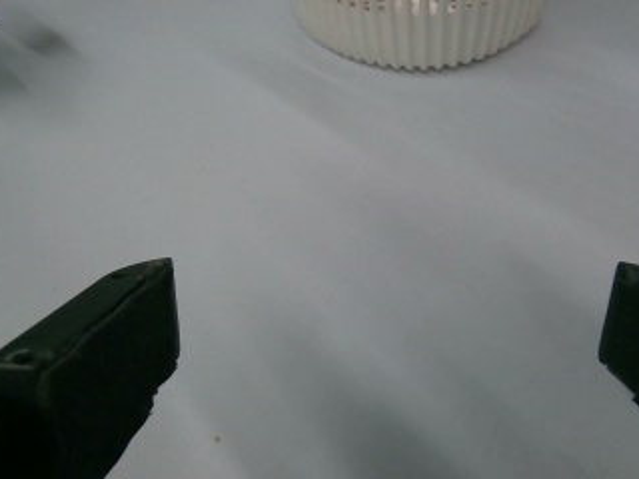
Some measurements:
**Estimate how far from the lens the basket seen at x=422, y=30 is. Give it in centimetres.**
19.7 centimetres

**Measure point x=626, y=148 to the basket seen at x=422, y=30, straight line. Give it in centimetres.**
10.2 centimetres

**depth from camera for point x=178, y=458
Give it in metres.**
0.138 metres

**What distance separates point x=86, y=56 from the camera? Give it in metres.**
0.295 metres

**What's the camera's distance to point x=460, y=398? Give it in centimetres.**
13.1 centimetres

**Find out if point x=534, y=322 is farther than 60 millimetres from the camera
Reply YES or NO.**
YES

